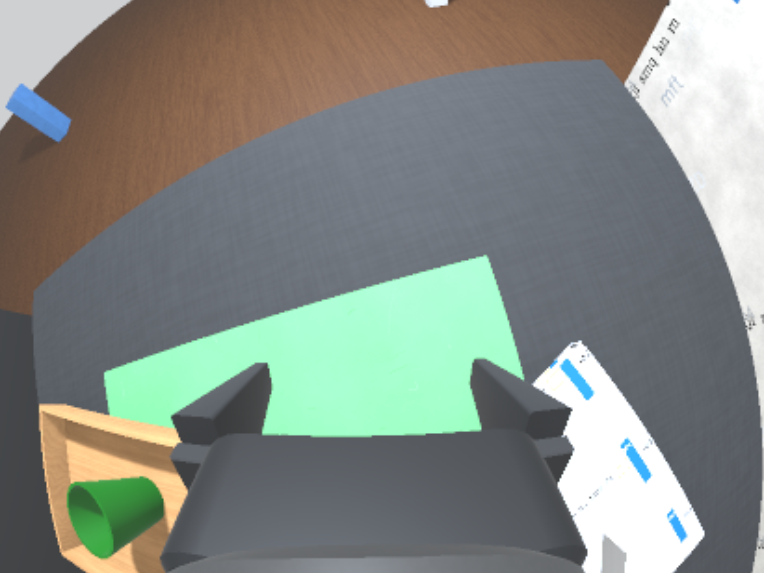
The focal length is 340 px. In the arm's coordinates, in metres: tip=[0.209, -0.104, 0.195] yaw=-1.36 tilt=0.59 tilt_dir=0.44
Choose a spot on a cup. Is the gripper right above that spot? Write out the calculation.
Cup: at (119, 508)
Going straight down, the gripper lands at: (396, 374)
Error right in the picture ≈ -0.208 m
Error up in the picture ≈ -0.110 m
Picture right, in the arm's axes = (cos(yaw), sin(yaw)) = (cos(-1.36), sin(-1.36)) = (0.209, -0.978)
Picture up, in the arm's axes = (-sin(yaw), cos(yaw)) = (0.978, 0.209)
Move = error right × picture right + error up × picture up = -0.208 × (0.209, -0.978) + (-0.110) × (0.978, 0.209) = (-0.151, 0.180) m
Target = tip + move = (0.209, -0.104) + (-0.151, 0.180) = (0.058, 0.076) m
Length of the move = √((-0.151)² + 0.180²) = 0.235 m
Lined up (within 0.02 m)? 0.235 ≥ 0.02, so no
